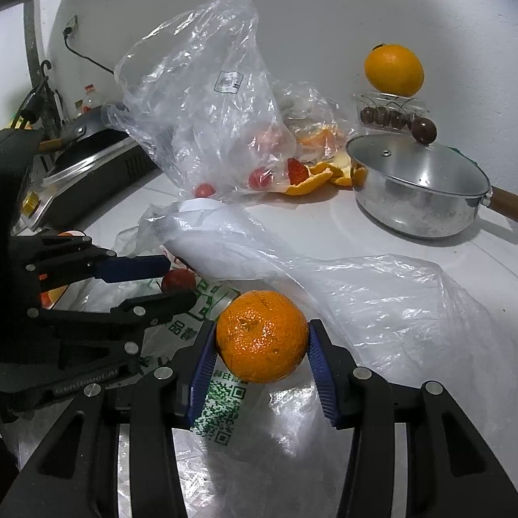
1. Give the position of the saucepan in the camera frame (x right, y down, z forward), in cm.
13.8, -5.7, 16.9
